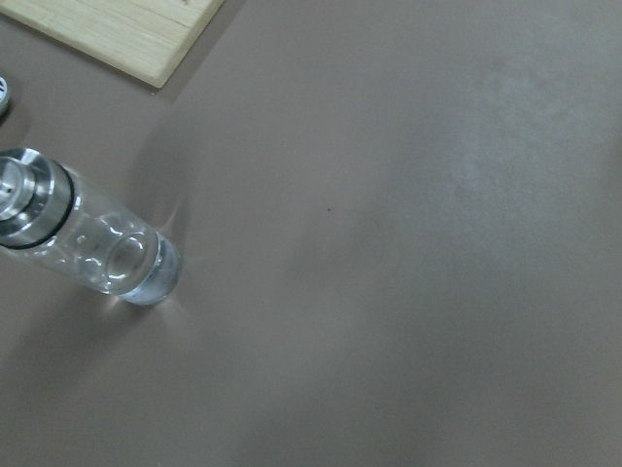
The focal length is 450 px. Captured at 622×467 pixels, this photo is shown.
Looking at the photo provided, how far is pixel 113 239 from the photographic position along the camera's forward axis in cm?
28.4

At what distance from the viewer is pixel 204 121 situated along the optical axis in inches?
16.62

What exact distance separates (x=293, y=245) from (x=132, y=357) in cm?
15.8

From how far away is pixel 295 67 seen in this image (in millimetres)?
430

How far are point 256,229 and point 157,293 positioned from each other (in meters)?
0.095

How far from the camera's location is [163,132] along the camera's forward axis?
42.2 cm

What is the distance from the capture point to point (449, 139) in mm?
394

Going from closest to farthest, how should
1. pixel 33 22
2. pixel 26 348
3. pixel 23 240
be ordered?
pixel 23 240
pixel 26 348
pixel 33 22

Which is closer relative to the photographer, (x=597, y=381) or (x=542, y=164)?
(x=597, y=381)

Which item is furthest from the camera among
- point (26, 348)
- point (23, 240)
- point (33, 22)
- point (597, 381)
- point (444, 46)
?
point (33, 22)

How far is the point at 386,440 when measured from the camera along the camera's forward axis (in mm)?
330

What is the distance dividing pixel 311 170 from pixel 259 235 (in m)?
0.074

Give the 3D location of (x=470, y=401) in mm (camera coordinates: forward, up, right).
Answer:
(332, -125, 117)

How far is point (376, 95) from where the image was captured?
413 millimetres

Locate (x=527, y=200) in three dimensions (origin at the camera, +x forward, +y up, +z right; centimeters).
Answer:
(37.2, 2.6, 17.8)

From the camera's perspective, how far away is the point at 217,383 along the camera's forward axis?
1.157ft

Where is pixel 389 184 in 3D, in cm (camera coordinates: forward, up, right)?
(38.7, 4.1, 6.6)

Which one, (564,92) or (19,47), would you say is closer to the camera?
(564,92)

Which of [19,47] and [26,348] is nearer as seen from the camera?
[26,348]

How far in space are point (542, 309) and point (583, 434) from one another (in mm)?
90

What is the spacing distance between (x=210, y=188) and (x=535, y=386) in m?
0.306

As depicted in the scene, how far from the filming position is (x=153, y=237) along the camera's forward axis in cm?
34.0

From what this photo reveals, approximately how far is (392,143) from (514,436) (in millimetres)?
249
